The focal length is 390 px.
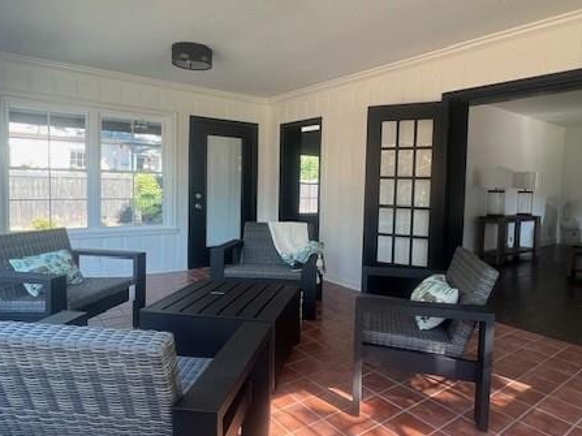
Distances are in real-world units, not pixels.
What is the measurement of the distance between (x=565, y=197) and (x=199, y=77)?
8.12m

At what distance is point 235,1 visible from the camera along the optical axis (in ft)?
9.06

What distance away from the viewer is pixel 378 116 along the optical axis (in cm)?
406

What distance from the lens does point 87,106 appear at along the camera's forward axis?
475 centimetres

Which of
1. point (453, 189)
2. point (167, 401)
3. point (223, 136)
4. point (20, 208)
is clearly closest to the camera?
point (167, 401)

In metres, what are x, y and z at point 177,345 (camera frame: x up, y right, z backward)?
(-0.73, -0.64, -2.33)

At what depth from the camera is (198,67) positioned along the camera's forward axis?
372cm

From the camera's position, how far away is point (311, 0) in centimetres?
269

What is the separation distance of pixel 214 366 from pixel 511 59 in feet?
10.8

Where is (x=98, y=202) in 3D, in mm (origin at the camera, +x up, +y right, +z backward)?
(199, -2311, -4927)

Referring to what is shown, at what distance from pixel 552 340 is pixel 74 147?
5279 mm

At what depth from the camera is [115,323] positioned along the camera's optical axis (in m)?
3.44

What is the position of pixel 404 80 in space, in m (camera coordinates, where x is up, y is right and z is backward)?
(1.46, 1.21, -4.03)

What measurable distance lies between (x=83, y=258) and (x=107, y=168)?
1111mm

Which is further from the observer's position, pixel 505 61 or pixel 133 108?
pixel 133 108

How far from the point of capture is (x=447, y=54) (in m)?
3.57

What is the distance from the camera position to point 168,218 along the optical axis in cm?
541

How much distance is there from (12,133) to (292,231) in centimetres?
321

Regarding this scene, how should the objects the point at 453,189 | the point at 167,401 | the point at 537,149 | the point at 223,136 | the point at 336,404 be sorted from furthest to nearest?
the point at 537,149
the point at 223,136
the point at 453,189
the point at 336,404
the point at 167,401

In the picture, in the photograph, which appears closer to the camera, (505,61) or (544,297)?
(505,61)

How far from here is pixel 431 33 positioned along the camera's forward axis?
3184 mm

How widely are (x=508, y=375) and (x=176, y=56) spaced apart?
144 inches
